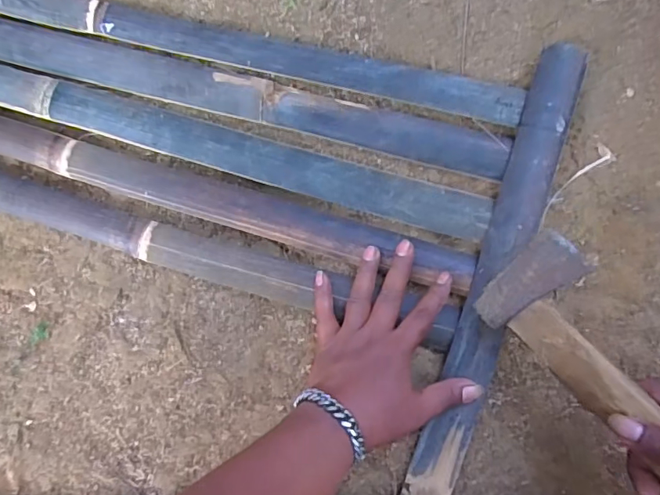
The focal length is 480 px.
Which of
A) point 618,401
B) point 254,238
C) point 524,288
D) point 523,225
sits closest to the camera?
point 618,401

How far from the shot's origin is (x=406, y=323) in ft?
1.39

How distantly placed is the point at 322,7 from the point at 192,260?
291mm

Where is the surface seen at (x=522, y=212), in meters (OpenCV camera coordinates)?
(0.170, -0.031, 0.439)

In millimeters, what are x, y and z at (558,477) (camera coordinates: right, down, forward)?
(194, 196, 419)

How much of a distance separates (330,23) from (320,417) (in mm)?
383

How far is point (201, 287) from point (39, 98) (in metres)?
0.27

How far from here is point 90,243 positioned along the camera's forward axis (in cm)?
50.0

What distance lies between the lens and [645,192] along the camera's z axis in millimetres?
450

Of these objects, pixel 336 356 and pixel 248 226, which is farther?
pixel 248 226

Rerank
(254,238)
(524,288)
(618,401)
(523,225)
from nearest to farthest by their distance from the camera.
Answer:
(618,401), (524,288), (523,225), (254,238)

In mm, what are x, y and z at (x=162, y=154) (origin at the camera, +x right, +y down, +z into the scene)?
(-179, -98, 506)

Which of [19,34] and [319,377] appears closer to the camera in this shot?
[319,377]

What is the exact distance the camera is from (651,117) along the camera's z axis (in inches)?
18.13

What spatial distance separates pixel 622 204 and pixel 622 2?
19.8 centimetres

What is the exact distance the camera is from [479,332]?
430 millimetres

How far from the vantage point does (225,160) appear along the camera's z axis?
0.48 meters

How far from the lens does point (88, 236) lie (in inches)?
19.46

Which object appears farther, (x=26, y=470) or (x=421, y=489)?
(x=26, y=470)

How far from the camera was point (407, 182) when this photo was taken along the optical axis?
0.46 m

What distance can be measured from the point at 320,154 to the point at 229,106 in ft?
0.36

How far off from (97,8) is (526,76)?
451mm

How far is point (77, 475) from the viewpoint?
0.47 metres
